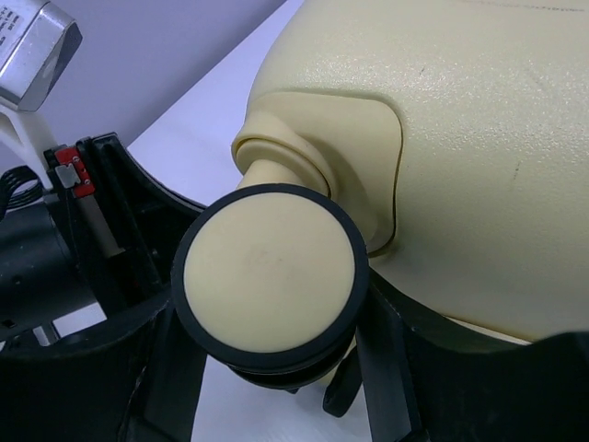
How far from the camera would you say the point at <316, 197> is in centimeters? Format: JSON
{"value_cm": 11.0}

For this image, determine the depth of the black-and-cream wheel seen at <271, 272>. (in centimeters) Format: JSON
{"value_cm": 9.8}

Length of the straight line joining the point at <150, 50> and the point at <28, 231> in centimeters? Format: JSON
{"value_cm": 50.2}

Range to the point at <200, 233> in centimeters? Format: JSON
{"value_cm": 10.6}

distance camera the point at <38, 297>
(in centimeters) Format: JSON
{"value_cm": 15.8}

Can you tell me whether the point at <28, 231> or the point at <150, 50> is closer to the camera? Format: JSON
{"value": "point at <28, 231>"}

how far away is the point at <401, 82> from the camera in this shot
(in centimeters) Format: JSON
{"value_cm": 11.5}

